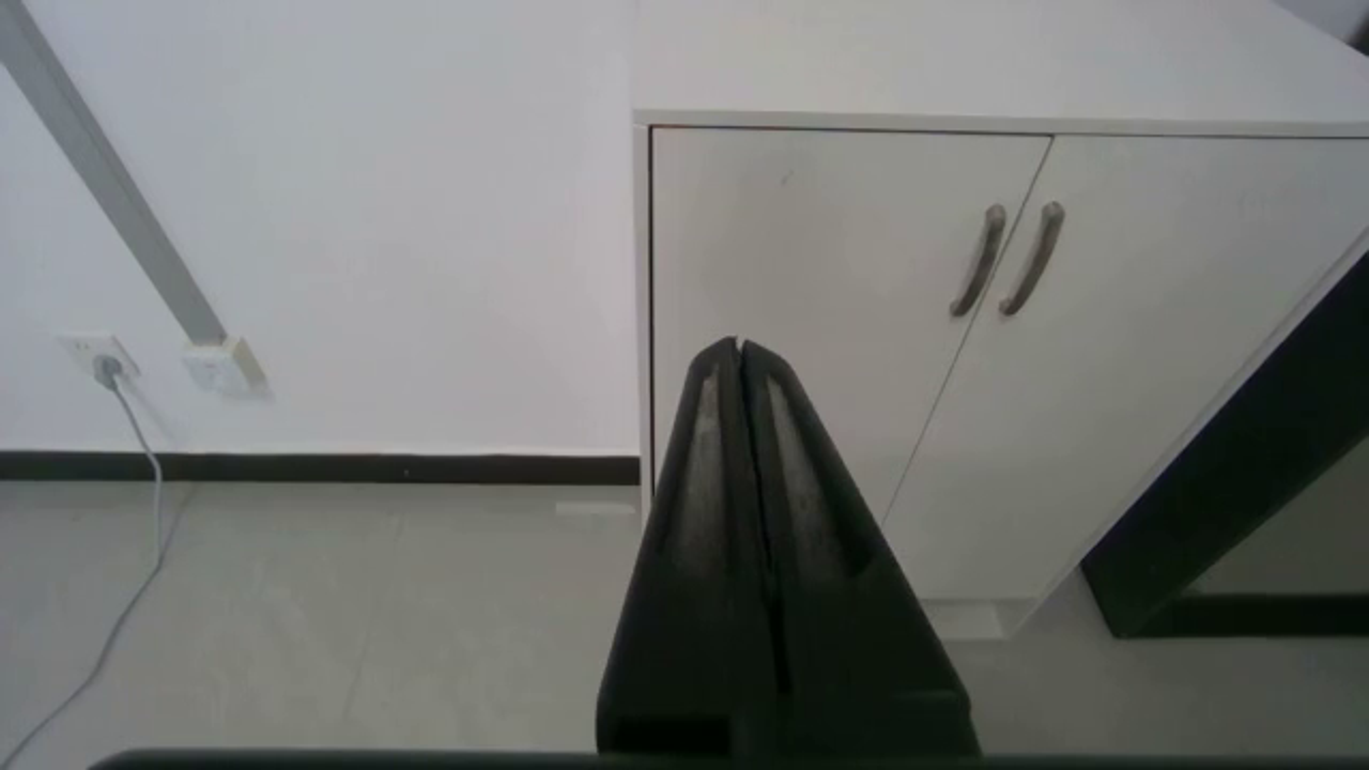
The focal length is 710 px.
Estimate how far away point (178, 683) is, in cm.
90.2
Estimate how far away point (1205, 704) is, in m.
0.94
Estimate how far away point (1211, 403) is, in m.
0.59
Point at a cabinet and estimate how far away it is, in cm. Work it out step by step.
Location: (856, 321)
Edge pixels: (640, 317), (1301, 317)
Size in the image = 1301 - 640 = 661 px
True size: about 49.2 cm
Distance from the camera = focal length * true size / size in the image = 710 * 49.2 / 661 = 52.8 cm
